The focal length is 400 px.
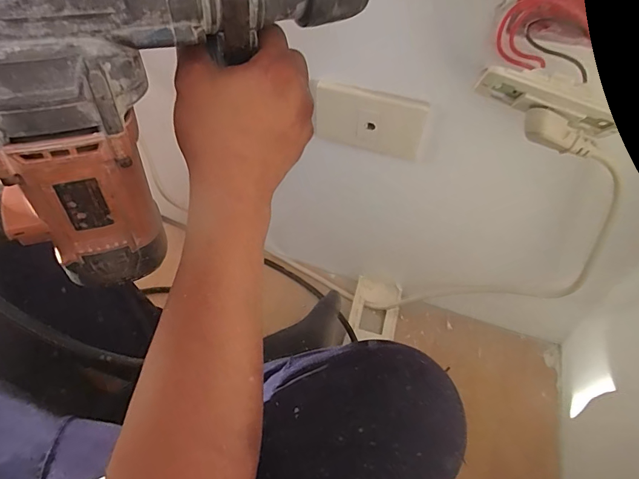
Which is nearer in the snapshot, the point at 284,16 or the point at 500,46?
the point at 284,16

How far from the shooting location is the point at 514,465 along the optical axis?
51.7 cm

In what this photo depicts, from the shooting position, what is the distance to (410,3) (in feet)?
1.185

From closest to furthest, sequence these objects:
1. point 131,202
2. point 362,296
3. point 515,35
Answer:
point 131,202
point 515,35
point 362,296

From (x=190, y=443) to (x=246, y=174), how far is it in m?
0.165

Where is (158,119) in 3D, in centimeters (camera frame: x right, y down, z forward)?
(-20.3, -15.1, 50.6)

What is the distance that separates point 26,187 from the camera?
0.836 ft

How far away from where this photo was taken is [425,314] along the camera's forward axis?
25.42 inches

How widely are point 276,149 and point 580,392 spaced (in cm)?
49.6

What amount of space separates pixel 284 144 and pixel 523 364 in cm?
50.7

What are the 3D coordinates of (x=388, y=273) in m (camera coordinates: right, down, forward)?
(0.115, 0.057, 0.672)

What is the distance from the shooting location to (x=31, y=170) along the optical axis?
0.245 metres

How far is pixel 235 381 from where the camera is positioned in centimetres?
25.1

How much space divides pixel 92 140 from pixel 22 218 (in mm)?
84

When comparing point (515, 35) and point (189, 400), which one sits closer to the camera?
point (189, 400)

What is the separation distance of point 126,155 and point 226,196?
0.071 metres

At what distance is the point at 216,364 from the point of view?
0.807ft

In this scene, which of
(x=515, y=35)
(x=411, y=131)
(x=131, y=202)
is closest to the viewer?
(x=131, y=202)

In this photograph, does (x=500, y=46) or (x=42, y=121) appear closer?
(x=42, y=121)

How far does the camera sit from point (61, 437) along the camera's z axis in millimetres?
330

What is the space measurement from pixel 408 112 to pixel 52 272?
0.425 m

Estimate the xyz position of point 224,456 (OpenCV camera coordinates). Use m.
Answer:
(-0.056, 0.127, 0.235)

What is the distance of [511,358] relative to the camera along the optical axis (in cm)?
58.8
